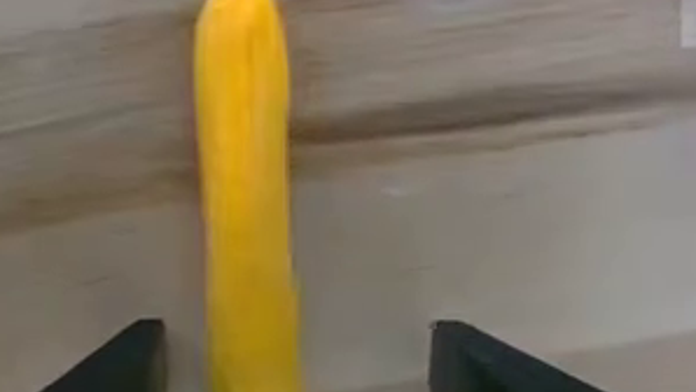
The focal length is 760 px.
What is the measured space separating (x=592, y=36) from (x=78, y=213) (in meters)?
0.075

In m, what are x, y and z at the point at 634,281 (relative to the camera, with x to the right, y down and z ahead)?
(0.043, 0.013, 0.121)

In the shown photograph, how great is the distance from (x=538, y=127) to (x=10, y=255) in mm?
76

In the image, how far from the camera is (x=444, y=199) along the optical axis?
0.111 m

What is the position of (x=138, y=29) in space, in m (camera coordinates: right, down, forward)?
(-0.027, -0.022, 0.097)

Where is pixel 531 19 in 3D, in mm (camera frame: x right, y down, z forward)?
(24, -24, 108)

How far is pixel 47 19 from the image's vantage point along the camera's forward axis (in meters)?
0.095

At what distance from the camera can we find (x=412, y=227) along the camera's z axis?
4.38 inches

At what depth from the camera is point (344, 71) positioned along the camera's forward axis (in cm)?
10.4

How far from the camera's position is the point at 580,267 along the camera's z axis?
118 millimetres

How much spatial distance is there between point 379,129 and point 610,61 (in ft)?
0.111

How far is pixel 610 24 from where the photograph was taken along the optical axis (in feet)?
0.364

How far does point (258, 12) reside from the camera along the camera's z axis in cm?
9.6

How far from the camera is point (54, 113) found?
0.097 meters

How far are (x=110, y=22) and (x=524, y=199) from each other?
0.063 meters

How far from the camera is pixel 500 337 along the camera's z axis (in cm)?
11.8

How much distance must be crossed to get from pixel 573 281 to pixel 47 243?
3.03 inches
